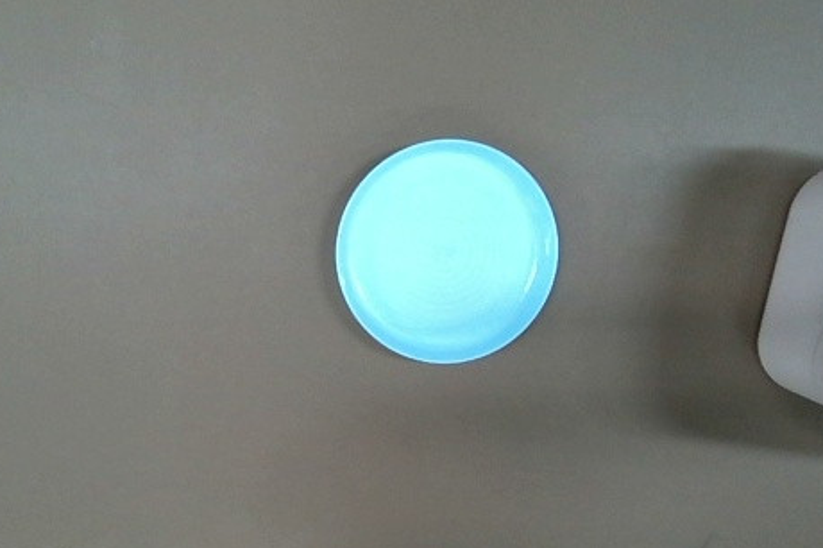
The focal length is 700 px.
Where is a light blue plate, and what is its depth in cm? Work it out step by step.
Position in the image: (448, 230)
Opposite edges: (447, 140), (447, 362)
Apparent size = 362 − 140 = 222 px
Real size ≈ 18.5 cm
Depth = focal length × real size / apparent size = 700 × 18.5 / 222 = 58.3 cm
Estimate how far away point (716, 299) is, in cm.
60.6
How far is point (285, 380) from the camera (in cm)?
61.2
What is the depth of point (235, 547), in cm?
63.6
